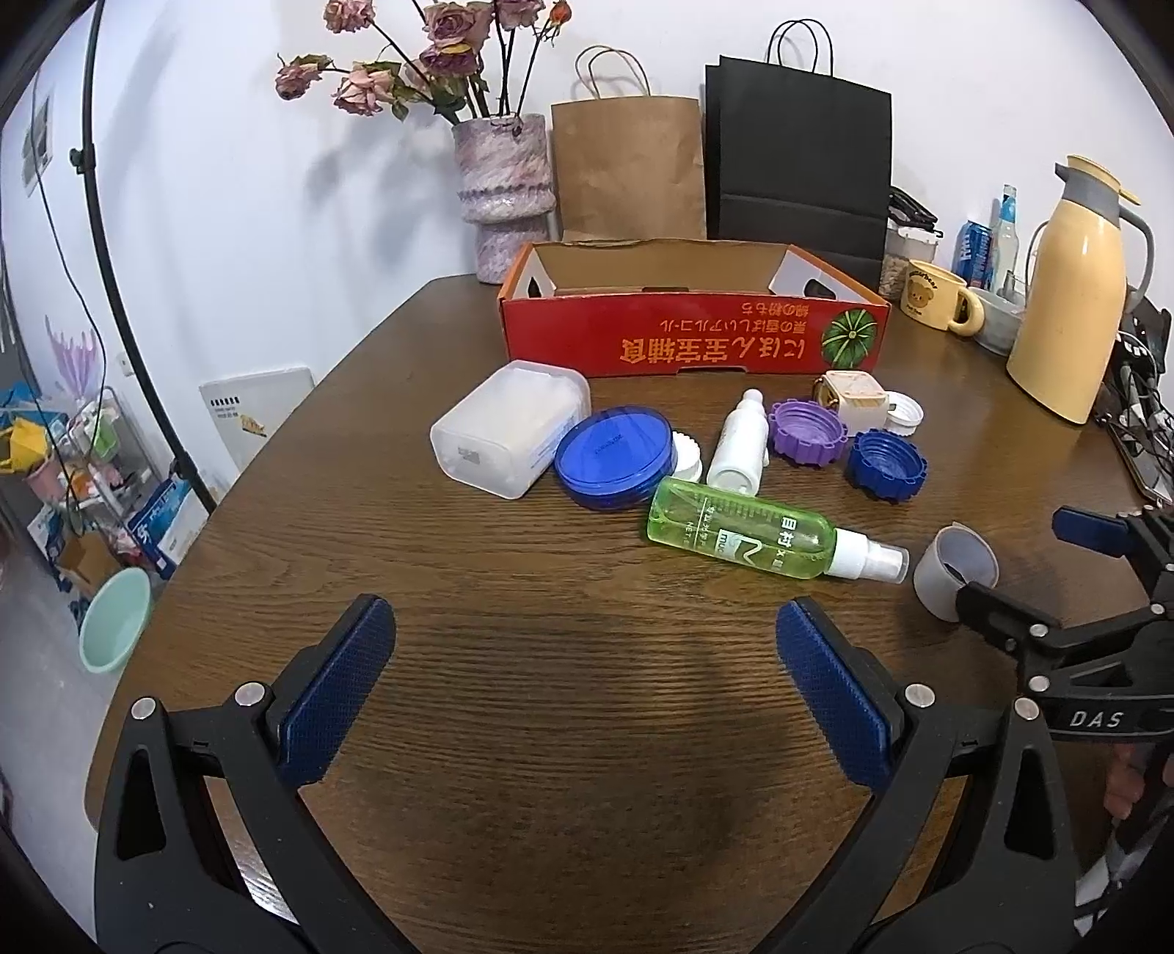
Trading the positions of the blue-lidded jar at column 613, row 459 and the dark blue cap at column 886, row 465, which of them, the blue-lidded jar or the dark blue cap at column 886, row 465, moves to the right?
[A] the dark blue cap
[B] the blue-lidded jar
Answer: B
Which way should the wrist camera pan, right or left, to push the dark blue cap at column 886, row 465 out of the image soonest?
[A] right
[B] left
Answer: B
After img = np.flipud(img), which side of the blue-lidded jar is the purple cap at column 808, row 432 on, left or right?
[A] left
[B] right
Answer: B
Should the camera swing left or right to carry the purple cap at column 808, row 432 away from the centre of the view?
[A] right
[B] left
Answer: B
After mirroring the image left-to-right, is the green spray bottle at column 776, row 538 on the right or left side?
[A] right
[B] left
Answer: B
